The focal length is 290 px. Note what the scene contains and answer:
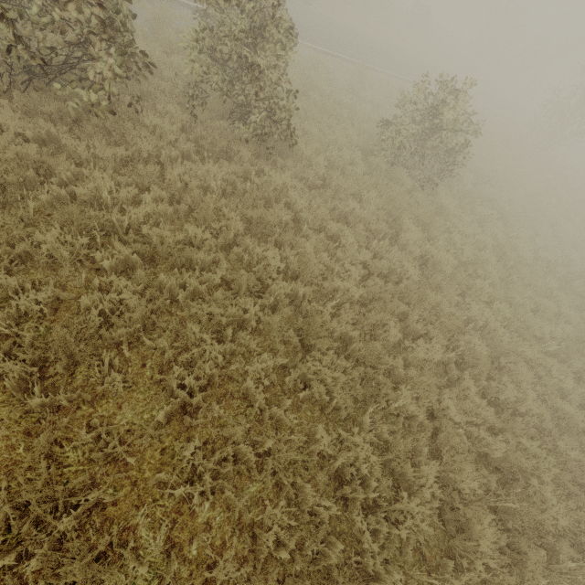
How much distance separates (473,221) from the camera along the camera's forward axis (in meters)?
10.3

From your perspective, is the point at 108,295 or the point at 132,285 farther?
the point at 132,285

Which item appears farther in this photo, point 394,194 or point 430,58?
point 430,58

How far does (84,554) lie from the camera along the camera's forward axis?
103 inches

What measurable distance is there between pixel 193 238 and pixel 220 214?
2.46 feet

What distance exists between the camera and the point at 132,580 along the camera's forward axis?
2748mm

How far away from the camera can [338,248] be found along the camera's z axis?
6168 mm

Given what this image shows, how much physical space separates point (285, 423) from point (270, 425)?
0.22 meters

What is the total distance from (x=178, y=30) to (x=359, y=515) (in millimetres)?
13298

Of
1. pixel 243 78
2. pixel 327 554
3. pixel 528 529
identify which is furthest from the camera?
pixel 243 78

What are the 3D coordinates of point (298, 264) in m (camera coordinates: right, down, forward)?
(0.11, -0.51, 5.40)

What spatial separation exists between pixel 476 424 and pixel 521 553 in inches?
70.7

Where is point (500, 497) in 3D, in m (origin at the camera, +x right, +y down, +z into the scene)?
(3.19, 3.15, 4.49)

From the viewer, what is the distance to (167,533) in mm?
3004

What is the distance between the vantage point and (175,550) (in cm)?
297

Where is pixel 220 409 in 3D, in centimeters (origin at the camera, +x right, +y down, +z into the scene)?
(-95, 155, 388)

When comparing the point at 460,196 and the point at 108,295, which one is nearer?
the point at 108,295

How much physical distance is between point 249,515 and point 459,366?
4881 mm

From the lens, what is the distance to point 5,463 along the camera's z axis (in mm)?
2846

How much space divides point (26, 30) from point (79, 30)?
655mm

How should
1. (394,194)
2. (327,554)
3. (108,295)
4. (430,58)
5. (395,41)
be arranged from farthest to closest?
(430,58)
(395,41)
(394,194)
(108,295)
(327,554)

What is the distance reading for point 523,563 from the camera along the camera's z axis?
13.3ft
